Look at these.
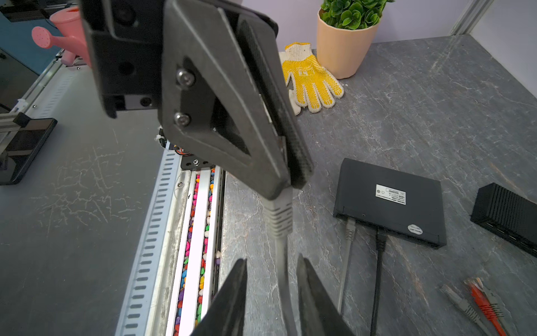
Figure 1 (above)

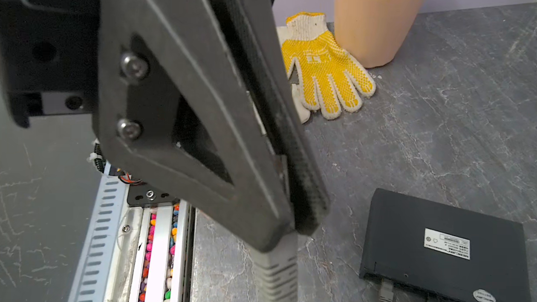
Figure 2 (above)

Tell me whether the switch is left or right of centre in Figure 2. Right.
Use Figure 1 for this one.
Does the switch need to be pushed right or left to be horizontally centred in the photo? Left.
